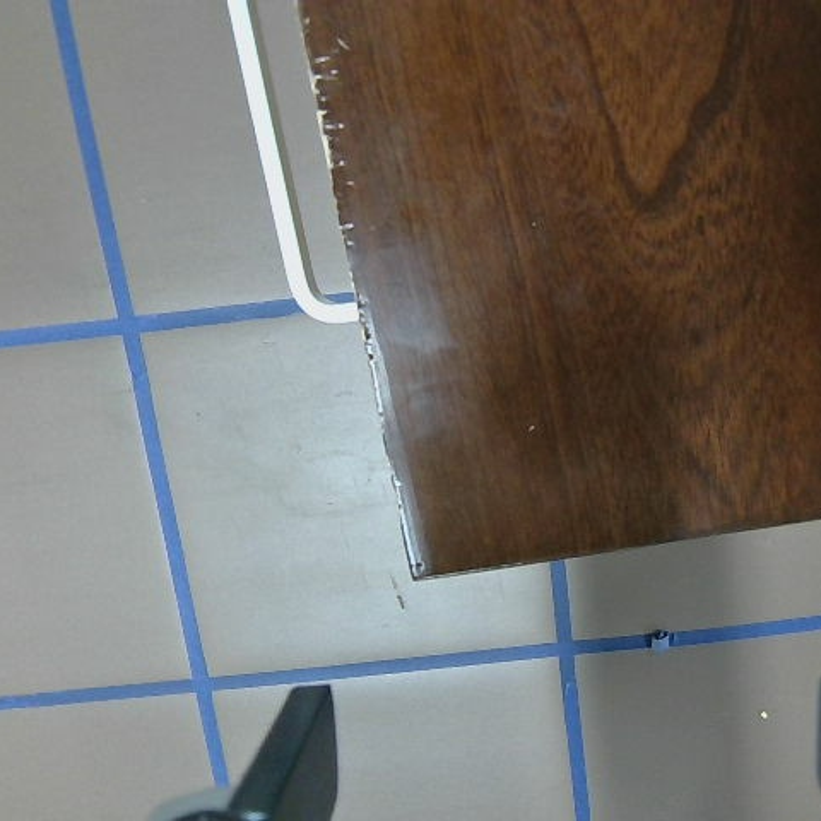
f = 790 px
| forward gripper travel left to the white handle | 16.1 cm. |
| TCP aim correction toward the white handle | 8.9 cm left, then 8.2 cm up. |
